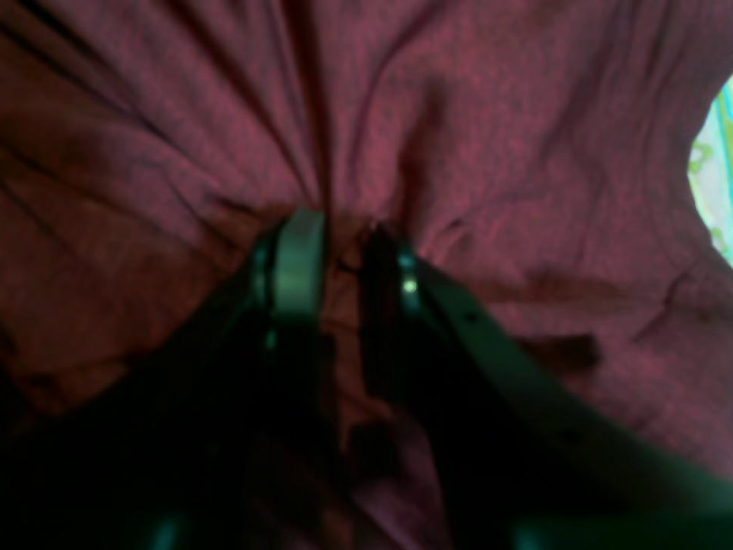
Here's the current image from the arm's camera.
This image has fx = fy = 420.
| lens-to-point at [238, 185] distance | 4.0 inches |
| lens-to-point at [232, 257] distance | 4.0 inches |
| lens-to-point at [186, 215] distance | 3.9 inches |
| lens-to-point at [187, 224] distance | 3.9 inches |
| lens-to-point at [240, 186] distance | 4.0 inches |
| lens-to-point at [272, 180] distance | 4.1 inches |
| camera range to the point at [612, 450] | 2.1 inches |
